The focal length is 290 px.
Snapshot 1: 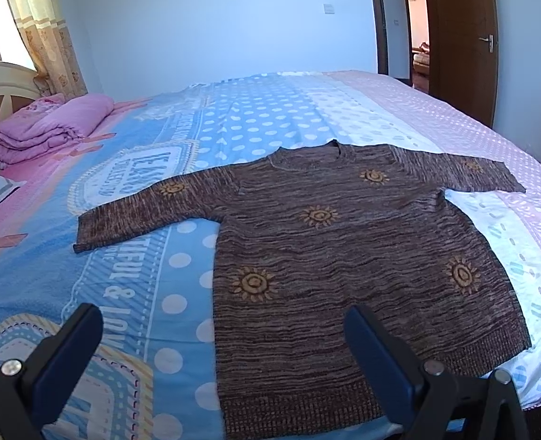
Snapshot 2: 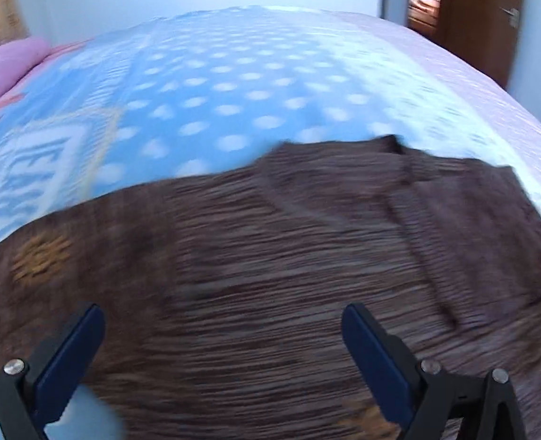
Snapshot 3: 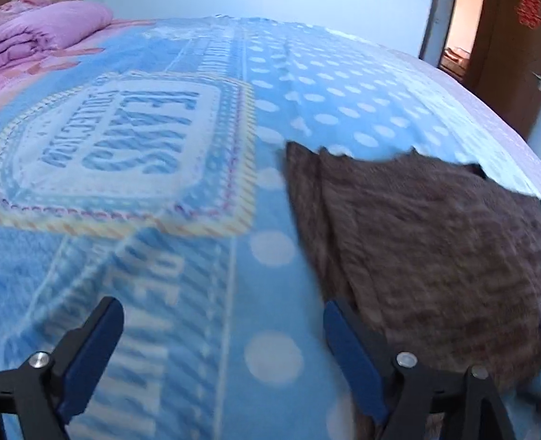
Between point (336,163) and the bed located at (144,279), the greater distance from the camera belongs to point (336,163).
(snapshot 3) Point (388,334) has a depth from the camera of 15.5cm.
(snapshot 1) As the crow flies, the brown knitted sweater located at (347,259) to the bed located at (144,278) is 25.9cm.
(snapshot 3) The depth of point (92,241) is 16.3cm.
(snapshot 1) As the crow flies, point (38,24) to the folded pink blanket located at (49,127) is 83.6cm.
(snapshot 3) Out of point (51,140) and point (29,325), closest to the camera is point (29,325).
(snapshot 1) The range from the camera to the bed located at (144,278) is 34.0cm.
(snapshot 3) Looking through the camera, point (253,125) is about 30.0cm away.
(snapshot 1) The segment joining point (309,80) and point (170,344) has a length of 130.4cm.
